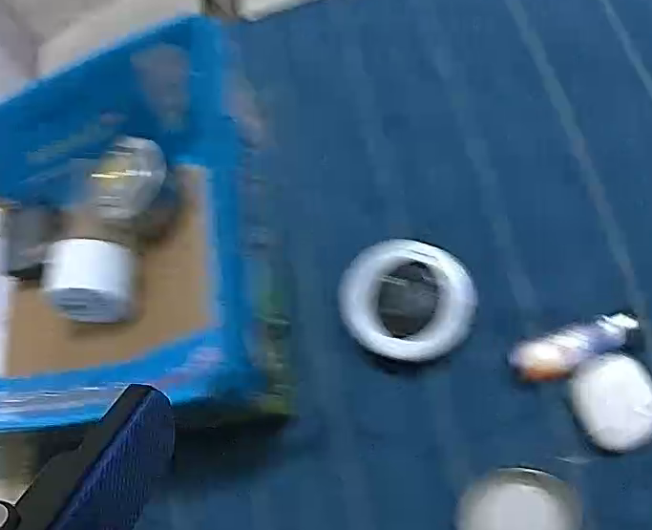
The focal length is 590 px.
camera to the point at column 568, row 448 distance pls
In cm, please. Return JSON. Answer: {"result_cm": 32.6}
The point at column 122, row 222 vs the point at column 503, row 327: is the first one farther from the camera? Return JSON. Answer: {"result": true}
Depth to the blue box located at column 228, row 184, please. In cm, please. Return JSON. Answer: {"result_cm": 32.6}
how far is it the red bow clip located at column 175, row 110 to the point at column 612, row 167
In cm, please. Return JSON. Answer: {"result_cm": null}
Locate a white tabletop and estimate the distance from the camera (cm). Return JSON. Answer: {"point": null, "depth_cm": null}
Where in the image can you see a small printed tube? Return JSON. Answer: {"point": [572, 345]}
